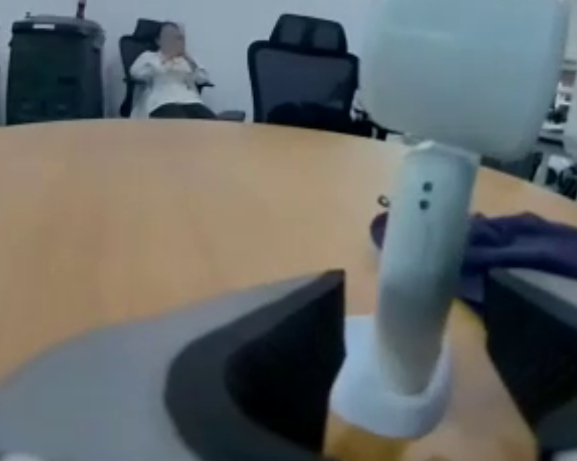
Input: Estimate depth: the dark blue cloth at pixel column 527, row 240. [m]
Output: 0.182
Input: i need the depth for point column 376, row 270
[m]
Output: 0.230
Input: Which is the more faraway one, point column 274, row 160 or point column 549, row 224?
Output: point column 274, row 160
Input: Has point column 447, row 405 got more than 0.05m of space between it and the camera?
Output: Yes.
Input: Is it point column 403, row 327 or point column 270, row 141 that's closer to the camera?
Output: point column 403, row 327
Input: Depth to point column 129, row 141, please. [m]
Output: 0.502
